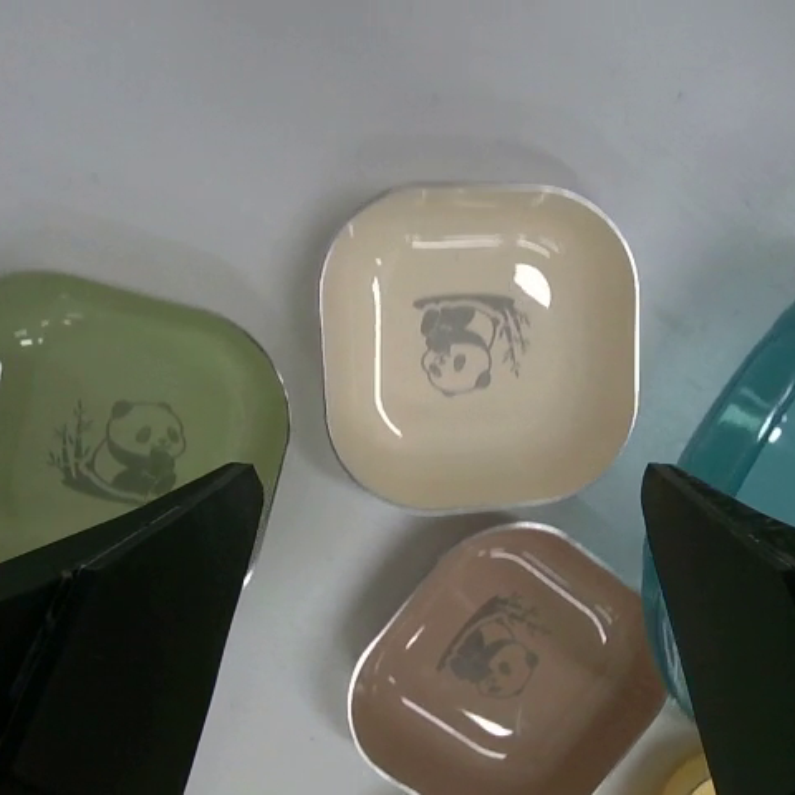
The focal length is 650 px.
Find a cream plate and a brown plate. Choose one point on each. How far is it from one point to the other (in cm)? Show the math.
Cream plate: pixel (481, 305), depth ≈ 31.9 cm
Brown plate: pixel (510, 679), depth ≈ 34.4 cm
Gap in the image plane ≈ 19.6 cm
Depth gap = 34.4 - 31.9 = 2.5 cm
Straight-line distance = √(gap in the image plane² + depth gap²) = √(19.6² + 2.5²) = 19.8 cm
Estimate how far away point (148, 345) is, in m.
0.29
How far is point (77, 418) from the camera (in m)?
0.29
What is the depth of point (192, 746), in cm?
11.7
